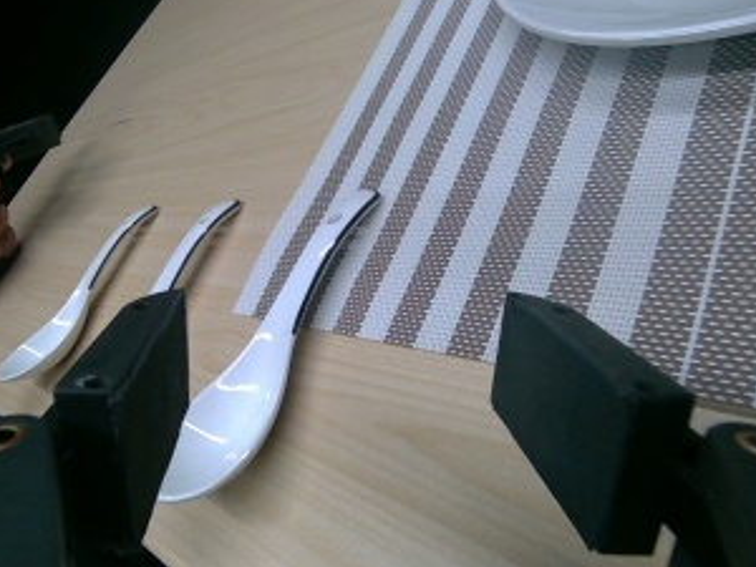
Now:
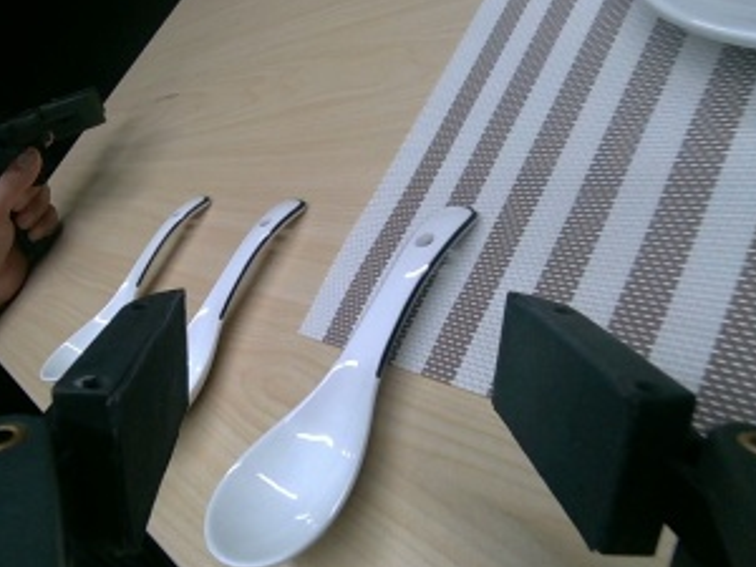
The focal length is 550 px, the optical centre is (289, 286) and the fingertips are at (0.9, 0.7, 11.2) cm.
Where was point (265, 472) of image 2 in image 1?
[198, 426]
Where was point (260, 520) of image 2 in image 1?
[194, 463]
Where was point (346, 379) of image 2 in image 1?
[267, 340]
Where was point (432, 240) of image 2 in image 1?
[340, 218]
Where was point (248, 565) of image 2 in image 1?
[178, 497]
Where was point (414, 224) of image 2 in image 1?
[330, 208]
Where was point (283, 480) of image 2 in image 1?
[215, 430]
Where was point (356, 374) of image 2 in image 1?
[275, 335]
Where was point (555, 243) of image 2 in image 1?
[439, 214]
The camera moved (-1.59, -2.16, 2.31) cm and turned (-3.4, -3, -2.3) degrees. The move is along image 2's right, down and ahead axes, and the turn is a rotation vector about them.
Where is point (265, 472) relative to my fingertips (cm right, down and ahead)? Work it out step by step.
Same point in image 1: (198, 426)
Lens distortion: small
With the camera's turn undone = (198, 426) rotated by (3.4, 3, 2.3) degrees = (224, 388)
Disparity in y = 388 - 472 = -84 px
Pixels from centre = 388 - 286 = 102 px
Depth = (focal length × move down - pixels from centre × move ahead) / disparity = (550 × (-2.16) - 102 × 2.31) / (-84) = (-1188 - 235.62) / (-84) = -1423.62 / (-84) = 16.9 cm
Right of the camera = (x - centre x) × depth / focal length = (265 - 289) × 16.9 / 550 = -0.7 cm
Down from the camera = (y - centre y) × depth / focal length = (472 - 286) × 16.9 / 550 = 5.7 cm
Offset = (right, down, depth) - fingertips = (-0.7, 5.7, 16.9) - (0.9, 0.7, 11.2) = (-1.6, 5.0, 5.7) cm
Is that point where the fingertips would close? no
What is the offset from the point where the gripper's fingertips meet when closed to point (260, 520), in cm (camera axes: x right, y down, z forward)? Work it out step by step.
Same point in image 1: (194, 463)
Lens distortion: small
With the camera's turn undone = (194, 463) rotated by (3.4, 3, 2.3) degrees = (219, 423)
Disparity in y = 423 - 520 = -97 px
Pixels from centre = 423 - 286 = 137 px
Depth = (focal length × move down - pixels from centre × move ahead) / disparity = (550 × (-2.16) - 137 × 2.31) / (-97) = (-1188 - 316.47) / (-97) = -1504.47 / (-97) = 15.5 cm
Right of the camera = (x - centre x) × depth / focal length = (260 - 289) × 15.5 / 550 = -0.8 cm
Down from the camera = (y - centre y) × depth / focal length = (520 - 286) × 15.5 / 550 = 6.6 cm
Offset = (right, down, depth) - fingertips = (-0.8, 6.6, 15.5) - (0.9, 0.7, 11.2) = (-1.7, 5.9, 4.3) cm
Is that point where the fingertips would close? no
